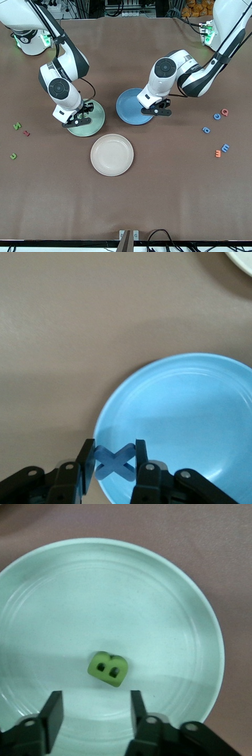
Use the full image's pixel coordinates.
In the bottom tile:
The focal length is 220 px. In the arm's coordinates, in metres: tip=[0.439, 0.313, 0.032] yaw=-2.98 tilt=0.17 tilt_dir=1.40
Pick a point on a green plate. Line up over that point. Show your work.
Green plate: pixel (41, 597)
Where the gripper would land: (100, 677)
Error right in the picture ~ -0.045 m
Error up in the picture ~ 0.073 m
Picture right, in the arm's axes = (cos(yaw), sin(yaw)) = (cos(-2.98), sin(-2.98)) = (-0.987, -0.161)
Picture up, in the arm's axes = (-sin(yaw), cos(yaw)) = (0.161, -0.987)
Move = error right * picture right + error up * picture up = -0.045 * (-0.987, -0.161) + 0.073 * (0.161, -0.987) = (0.056, -0.065) m
Target = tip + move = (0.439, 0.313) + (0.056, -0.065) = (0.495, 0.248) m
Distance to move = sqrt(0.056**2 + (-0.065)**2) = 0.086 m
Lined up to begin with (within 0.02 m)? 0.086 >= 0.02, so no
